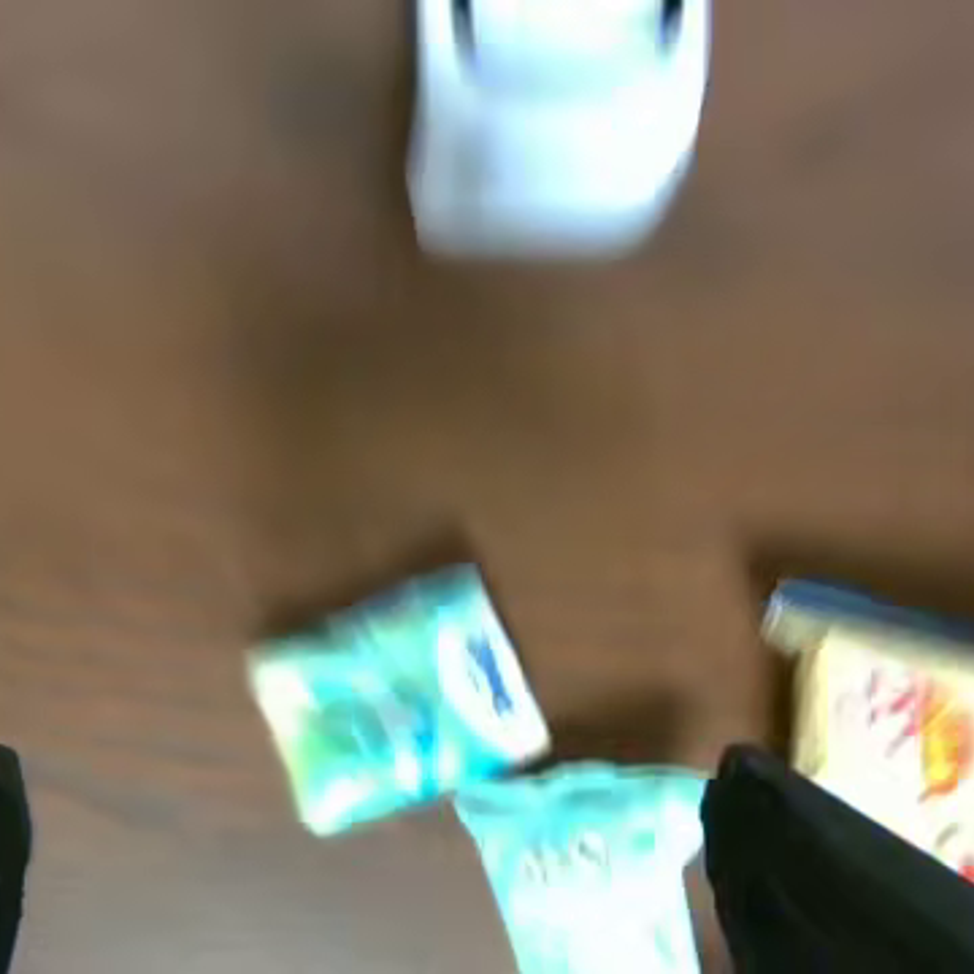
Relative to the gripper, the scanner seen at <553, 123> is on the right.
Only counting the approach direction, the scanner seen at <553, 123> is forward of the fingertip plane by 20.8 centimetres.
